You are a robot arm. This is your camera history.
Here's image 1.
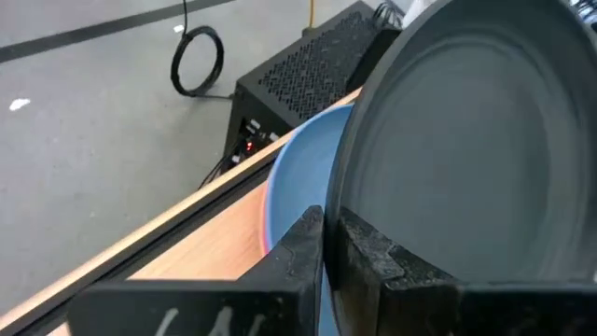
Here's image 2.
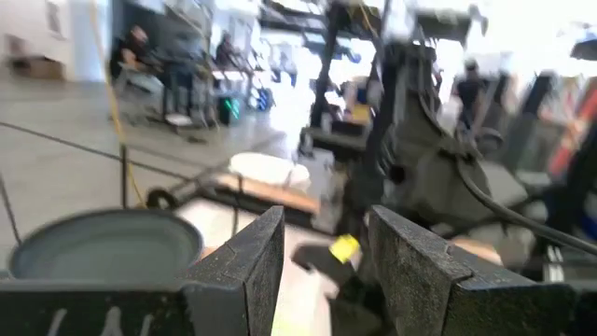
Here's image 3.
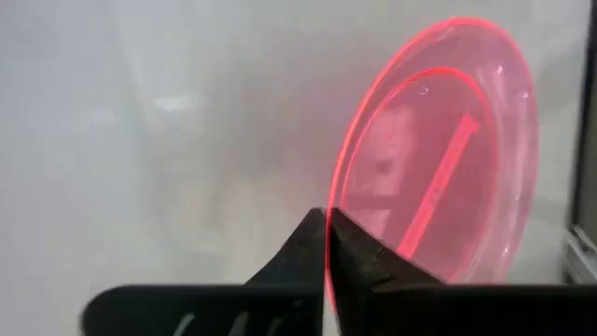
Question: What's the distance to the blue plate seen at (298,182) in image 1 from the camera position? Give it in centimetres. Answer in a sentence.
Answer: The depth is 17.2 cm.

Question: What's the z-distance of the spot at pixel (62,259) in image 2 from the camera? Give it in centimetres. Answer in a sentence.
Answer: The depth is 36.9 cm.

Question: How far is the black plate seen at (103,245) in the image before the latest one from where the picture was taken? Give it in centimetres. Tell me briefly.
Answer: 41.1 cm, roughly.

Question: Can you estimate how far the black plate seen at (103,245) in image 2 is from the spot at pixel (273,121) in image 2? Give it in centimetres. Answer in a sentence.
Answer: That's roughly 484.9 cm.

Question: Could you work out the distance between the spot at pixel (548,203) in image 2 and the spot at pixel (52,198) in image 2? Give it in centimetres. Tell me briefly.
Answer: About 272.2 cm apart.

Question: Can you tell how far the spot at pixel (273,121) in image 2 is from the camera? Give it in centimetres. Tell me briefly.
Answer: Somewhere near 516.5 cm.

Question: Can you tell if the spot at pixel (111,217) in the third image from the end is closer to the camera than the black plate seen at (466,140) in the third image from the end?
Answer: No.

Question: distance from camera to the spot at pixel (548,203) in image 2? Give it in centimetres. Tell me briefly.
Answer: 54.7 cm, roughly.

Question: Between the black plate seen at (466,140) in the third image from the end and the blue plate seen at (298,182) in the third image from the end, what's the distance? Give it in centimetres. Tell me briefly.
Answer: 8.8 cm or so.

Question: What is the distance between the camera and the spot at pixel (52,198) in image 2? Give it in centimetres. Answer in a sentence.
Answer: That's 212.0 cm.

